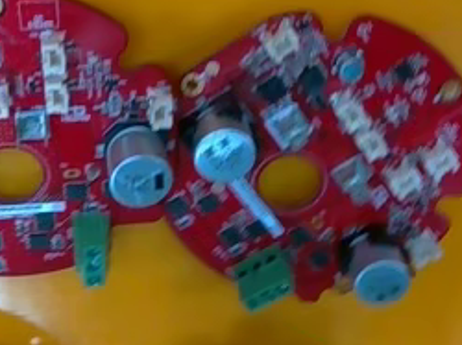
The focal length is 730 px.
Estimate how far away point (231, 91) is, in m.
0.195
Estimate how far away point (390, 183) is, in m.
0.206
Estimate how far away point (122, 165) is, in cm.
18.0
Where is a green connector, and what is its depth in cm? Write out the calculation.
Location: (261, 277)
Opposite edges: (238, 291), (288, 266)
Apparent span = √((288 − 238)² + (291 − 266)²) = 56 px
True span ≈ 1.6 cm
Distance from the camera = focal length × true span / apparent span = 730 × 1.6 / 56 = 20.9 cm
